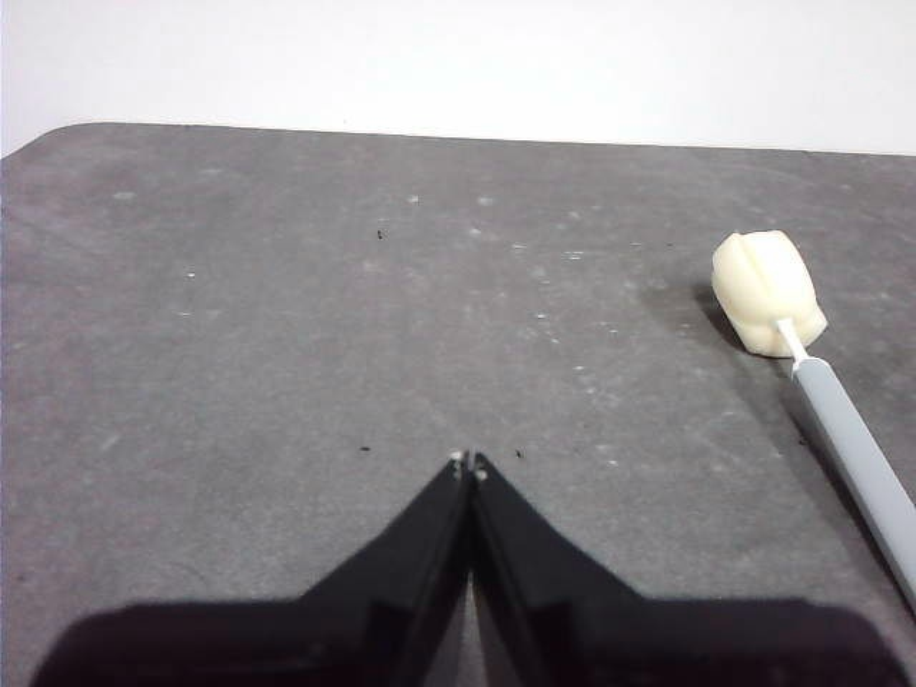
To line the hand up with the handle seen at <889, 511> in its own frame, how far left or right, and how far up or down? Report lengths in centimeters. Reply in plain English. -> To center the handle seen at <889, 511> on the tool axis, the gripper moves 17.6 cm right and 9.0 cm down.
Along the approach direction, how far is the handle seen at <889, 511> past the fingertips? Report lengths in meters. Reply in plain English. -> Along where the gripper points, the separation between its tips and the handle seen at <889, 511> is 0.116 m.
